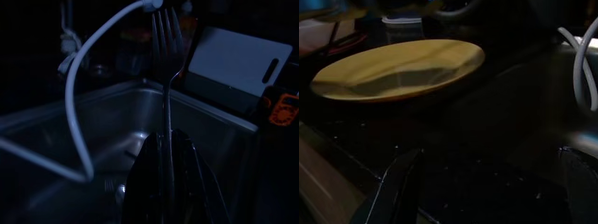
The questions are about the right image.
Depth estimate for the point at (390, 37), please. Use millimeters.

666 mm

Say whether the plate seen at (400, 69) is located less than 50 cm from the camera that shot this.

Yes

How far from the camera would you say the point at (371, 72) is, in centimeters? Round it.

42 cm

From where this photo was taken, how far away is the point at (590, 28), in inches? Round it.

15 in

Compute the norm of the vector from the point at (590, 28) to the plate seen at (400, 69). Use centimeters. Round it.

27 cm

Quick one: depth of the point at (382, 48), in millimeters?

461 mm

